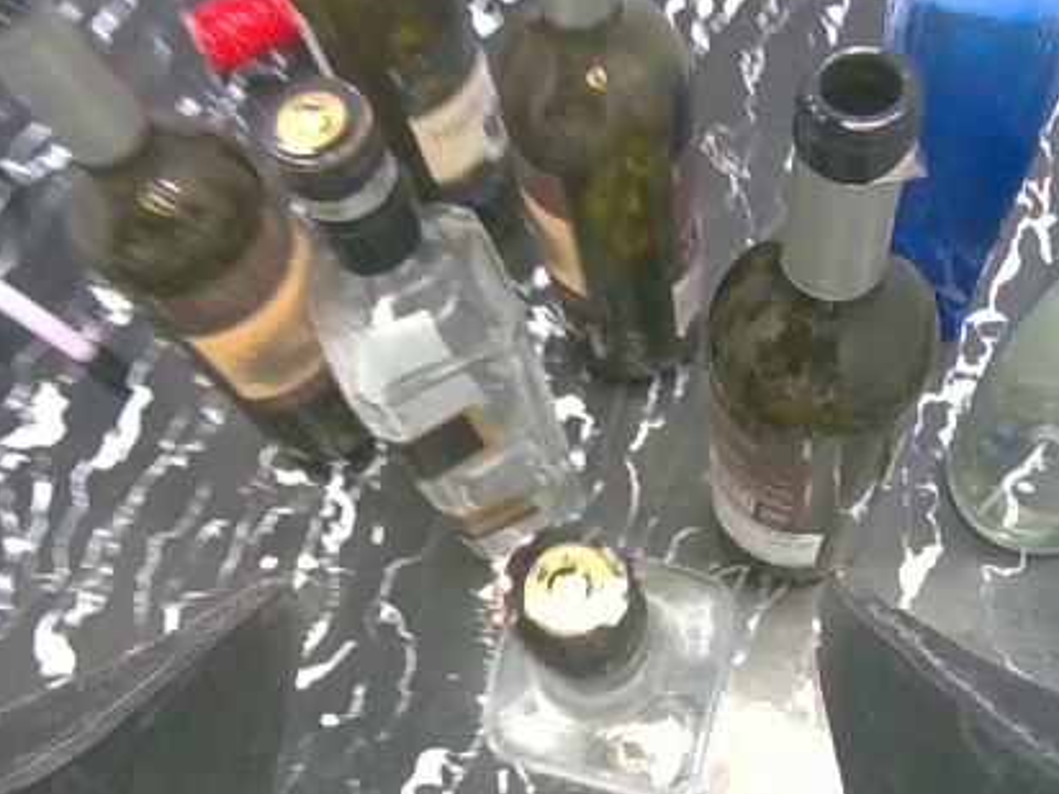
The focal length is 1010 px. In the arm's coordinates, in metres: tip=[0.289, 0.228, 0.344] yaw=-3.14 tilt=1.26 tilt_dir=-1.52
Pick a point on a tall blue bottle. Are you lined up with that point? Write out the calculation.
Tall blue bottle: at (1003, 55)
Spot straight below the gripper: (634, 737)
Error right in the image ≈ 0.129 m
Error up in the image ≈ 0.222 m
Image right, in the arm's axes = (cos(yaw), sin(yaw)) = (cos(-3.14), sin(-3.14)) = (-1.000, -0.002)
Image up, in the arm's axes = (-sin(yaw), cos(yaw)) = (0.002, -1.000)
Move = error right × image right + error up × image up = 0.129 × (-1.000, -0.002) + 0.222 × (0.002, -1.000) = (-0.129, -0.222) m
New position = tip + move = (0.289, 0.228) + (-0.129, -0.222) = (0.160, 0.006) m
Distance to move = √((-0.129)² + (-0.222)²) = 0.257 m
Lined up (within 0.02 m)? 0.257 ≥ 0.02, so no
